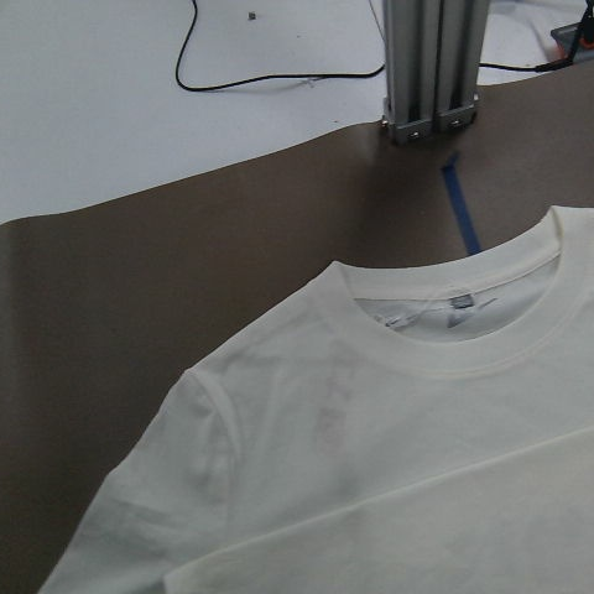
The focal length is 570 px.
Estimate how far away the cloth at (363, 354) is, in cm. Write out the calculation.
Actual size ≈ 16.4 cm
Opposite edges: (329, 266), (413, 484)
Size in the image = √((413 - 329)² + (484 - 266)²) = 234 px
Depth = focal length × actual size / size in the image = 570 × 16.4 / 234 = 39.9 cm
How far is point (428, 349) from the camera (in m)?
0.399
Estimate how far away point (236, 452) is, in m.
0.392
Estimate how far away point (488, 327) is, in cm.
39.8
